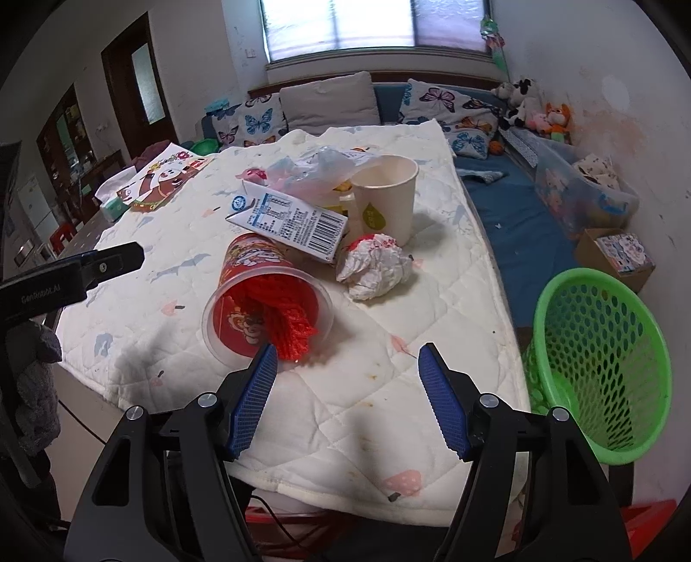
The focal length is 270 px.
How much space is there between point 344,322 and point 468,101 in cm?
162.8

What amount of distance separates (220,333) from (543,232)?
965 millimetres

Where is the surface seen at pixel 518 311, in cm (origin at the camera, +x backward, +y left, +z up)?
(-55.1, -41.7, -7.9)

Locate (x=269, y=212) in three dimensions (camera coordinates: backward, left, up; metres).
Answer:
(-0.222, 0.069, 0.058)

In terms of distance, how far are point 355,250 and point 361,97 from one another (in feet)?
5.026

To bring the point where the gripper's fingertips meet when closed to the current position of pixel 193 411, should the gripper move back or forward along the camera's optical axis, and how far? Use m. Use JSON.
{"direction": "back", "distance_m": 0.064}

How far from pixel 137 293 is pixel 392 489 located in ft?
1.213

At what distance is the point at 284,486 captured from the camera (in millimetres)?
135

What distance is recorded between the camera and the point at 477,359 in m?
0.184

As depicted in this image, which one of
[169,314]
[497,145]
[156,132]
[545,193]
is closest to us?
[169,314]

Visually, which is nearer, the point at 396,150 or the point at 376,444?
the point at 376,444

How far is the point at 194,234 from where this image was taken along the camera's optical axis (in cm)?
36.0

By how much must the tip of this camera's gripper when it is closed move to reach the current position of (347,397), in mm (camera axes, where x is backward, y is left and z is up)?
(-49, 2, -49)

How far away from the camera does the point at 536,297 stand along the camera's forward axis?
567 millimetres

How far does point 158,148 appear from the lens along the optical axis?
52.26 inches

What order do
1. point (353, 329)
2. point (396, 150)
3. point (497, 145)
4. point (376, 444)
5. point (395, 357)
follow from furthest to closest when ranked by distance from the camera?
point (497, 145) → point (396, 150) → point (353, 329) → point (395, 357) → point (376, 444)

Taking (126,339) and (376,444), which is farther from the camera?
(126,339)

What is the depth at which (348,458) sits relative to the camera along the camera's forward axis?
0.481ft

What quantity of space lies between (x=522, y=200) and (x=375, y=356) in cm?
102.6

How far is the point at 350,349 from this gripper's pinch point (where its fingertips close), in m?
0.078

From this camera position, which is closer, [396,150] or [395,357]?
[395,357]

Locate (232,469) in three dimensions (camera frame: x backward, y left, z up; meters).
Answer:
(-0.141, 0.083, -0.136)

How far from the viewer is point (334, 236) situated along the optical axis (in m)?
0.219

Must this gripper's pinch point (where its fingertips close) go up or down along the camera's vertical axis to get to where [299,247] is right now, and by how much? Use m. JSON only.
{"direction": "up", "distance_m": 0.063}

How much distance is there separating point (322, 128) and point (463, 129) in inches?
33.20

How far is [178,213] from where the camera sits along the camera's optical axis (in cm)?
43.2

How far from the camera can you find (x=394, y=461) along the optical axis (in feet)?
0.466
